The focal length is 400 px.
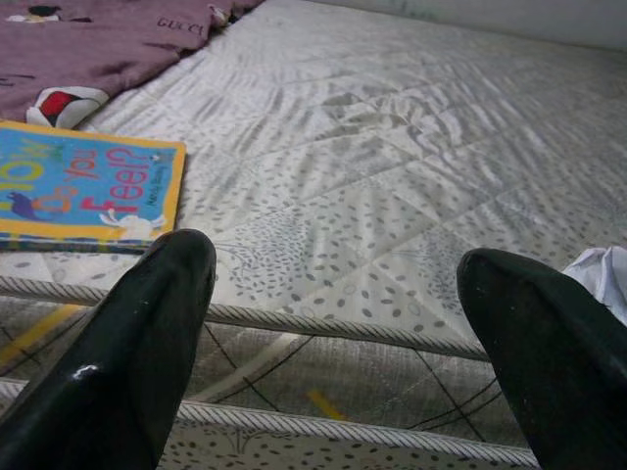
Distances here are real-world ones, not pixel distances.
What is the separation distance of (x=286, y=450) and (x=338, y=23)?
1.083 m

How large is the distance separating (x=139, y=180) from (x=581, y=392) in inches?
14.82

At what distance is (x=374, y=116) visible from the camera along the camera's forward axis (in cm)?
58.4

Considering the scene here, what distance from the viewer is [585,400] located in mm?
60

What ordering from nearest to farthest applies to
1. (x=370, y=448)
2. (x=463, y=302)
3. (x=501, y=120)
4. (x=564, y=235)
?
1. (x=463, y=302)
2. (x=370, y=448)
3. (x=564, y=235)
4. (x=501, y=120)

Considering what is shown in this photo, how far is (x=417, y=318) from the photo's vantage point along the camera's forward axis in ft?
0.941

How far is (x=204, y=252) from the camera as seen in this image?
9.4cm

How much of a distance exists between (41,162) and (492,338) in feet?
1.321

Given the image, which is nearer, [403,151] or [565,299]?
[565,299]

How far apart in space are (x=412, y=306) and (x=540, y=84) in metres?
0.801

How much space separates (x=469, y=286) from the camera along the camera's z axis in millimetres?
96

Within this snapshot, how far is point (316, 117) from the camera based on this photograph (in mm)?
554

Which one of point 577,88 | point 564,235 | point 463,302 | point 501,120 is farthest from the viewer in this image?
point 577,88

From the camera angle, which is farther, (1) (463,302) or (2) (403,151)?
(2) (403,151)

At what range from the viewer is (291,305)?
0.283 m

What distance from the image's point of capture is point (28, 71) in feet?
1.649

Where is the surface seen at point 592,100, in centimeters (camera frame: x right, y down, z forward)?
(57.4, -27.8, 82.9)

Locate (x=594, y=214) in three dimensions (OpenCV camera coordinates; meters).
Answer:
(0.307, -0.021, 0.439)

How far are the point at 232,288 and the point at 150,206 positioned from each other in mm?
118

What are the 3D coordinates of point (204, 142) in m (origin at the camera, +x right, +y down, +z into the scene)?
(-0.129, -0.105, 0.457)

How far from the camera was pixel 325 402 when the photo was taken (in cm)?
27.0

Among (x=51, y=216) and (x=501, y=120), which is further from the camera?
(x=501, y=120)

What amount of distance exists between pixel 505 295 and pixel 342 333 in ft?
0.652
